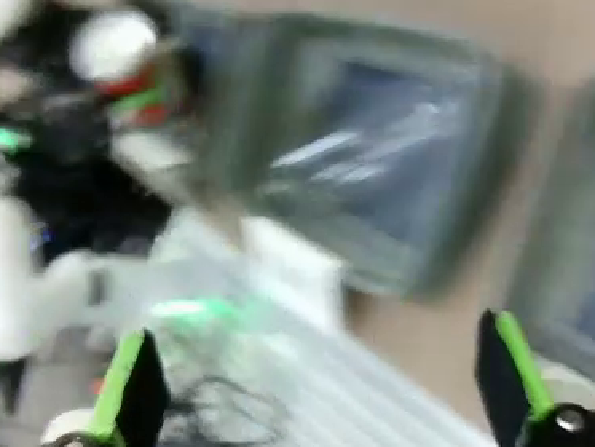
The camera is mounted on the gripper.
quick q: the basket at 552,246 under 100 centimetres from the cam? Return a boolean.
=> true
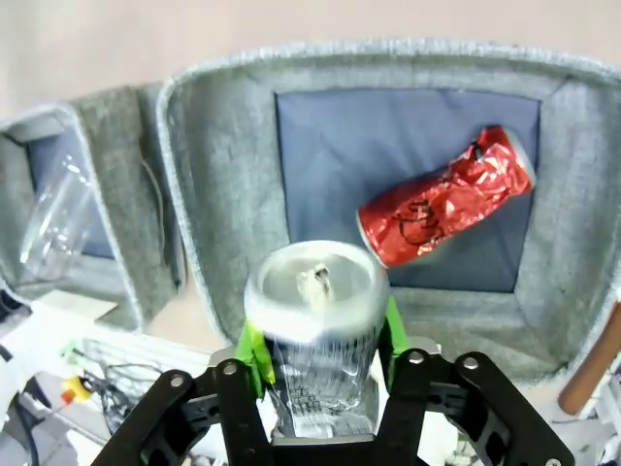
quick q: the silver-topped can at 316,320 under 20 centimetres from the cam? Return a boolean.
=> true
